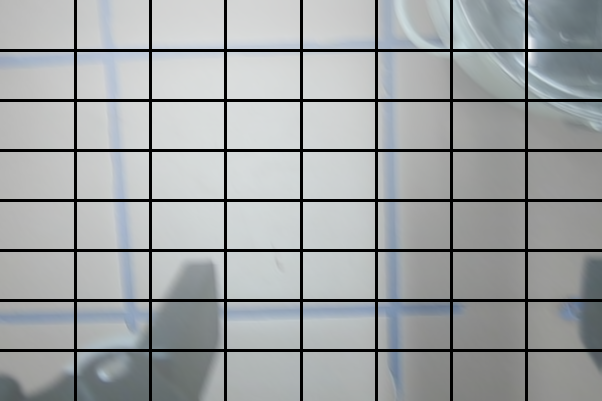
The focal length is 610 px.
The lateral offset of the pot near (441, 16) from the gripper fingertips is 42 mm right.
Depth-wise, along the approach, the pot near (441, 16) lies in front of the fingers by 276 mm.
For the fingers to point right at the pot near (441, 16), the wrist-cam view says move up.
